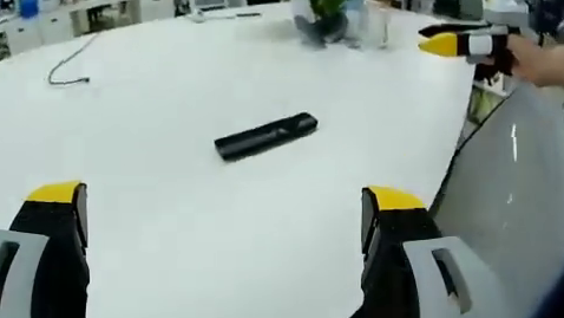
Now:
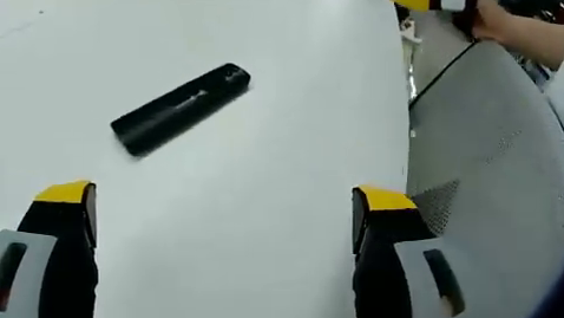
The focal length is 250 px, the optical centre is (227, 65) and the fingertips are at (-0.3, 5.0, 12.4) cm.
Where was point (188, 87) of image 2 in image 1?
[271, 125]
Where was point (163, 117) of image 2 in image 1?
[250, 142]
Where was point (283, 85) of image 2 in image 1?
[345, 130]
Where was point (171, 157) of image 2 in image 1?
[251, 167]
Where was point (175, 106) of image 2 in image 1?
[259, 137]
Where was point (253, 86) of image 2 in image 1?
[319, 129]
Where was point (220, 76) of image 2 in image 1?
[295, 120]
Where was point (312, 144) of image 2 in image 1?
[353, 172]
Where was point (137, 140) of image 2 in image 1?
[231, 153]
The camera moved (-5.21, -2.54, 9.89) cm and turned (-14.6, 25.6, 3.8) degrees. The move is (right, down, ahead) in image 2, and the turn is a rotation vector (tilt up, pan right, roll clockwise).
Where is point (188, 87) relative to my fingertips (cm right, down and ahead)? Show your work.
Same point in image 1: (271, 125)
Lens distortion: too large to triangulate
Estimated depth ≈ 23.9 cm
Right of the camera = (x − centre x) × depth / focal length = (188 − 227) × 23.9 / 250 = -3.7 cm
Down from the camera = (y − centre y) × depth / focal length = (87 − 65) × 23.9 / 250 = 2.1 cm
Offset = (right, down, depth) − fingertips = (-3.7, 2.1, 23.9) − (-0.3, 5.0, 12.4) = (-3.4, -2.9, 11.5) cm
Between the fingers? no
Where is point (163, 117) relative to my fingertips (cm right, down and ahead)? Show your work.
Same point in image 1: (250, 142)
Lens distortion: small
Without the rotation = (250, 142) rotated by (14.6, -25.6, -3.8) degrees = (138, 80)
Shift in y = 80 − 117 = -37 px
Pixels from centre = 80 − 65 = 15 px
Depth = (focal length × move down − pixels from centre × move ahead) / shift = (250 × (-2.54) − 15 × 9.89) / (-37) = (-635 − 148.35) / (-37) = -783.35 / (-37) = 21.2 cm
Right of the camera ≈ -5.7 cm
Down from the camera ≈ 4.6 cm
Offset = (right, down, depth) − fingertips = (-5.7, 4.6, 21.2) − (-0.3, 5.0, 12.4) = (-5.4, -0.4, 8.8) cm
Between the fingers? no
